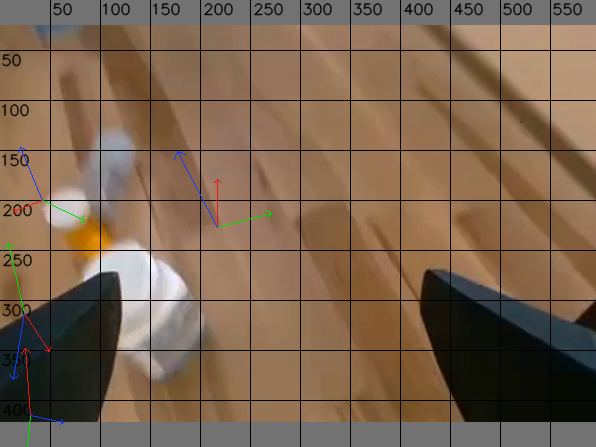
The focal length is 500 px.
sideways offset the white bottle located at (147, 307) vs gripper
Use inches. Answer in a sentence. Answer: It's 2.0 inches left.
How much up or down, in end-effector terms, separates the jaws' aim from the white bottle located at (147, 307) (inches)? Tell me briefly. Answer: Target offset 2.9 inches down.
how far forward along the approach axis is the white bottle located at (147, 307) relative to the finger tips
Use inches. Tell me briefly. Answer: About 4.4 inches along the axis.
